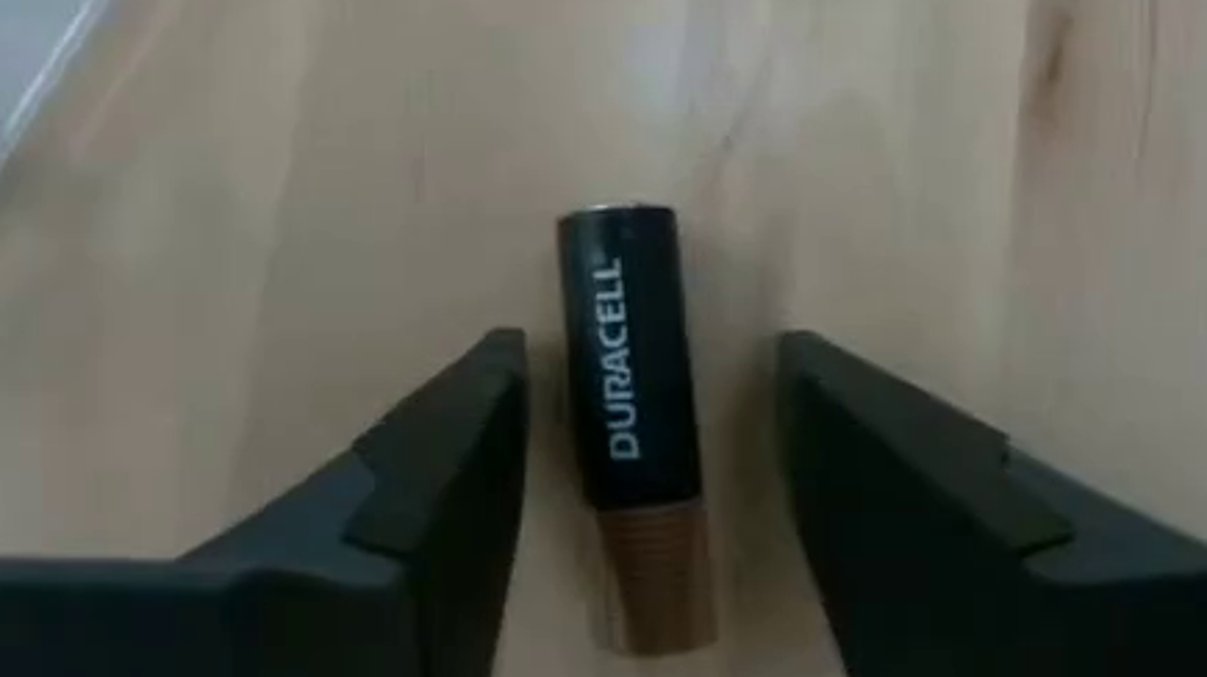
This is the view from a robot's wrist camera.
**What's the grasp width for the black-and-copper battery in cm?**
About 1.2 cm, judging by the image.

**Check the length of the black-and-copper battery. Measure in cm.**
That's around 4.5 cm.

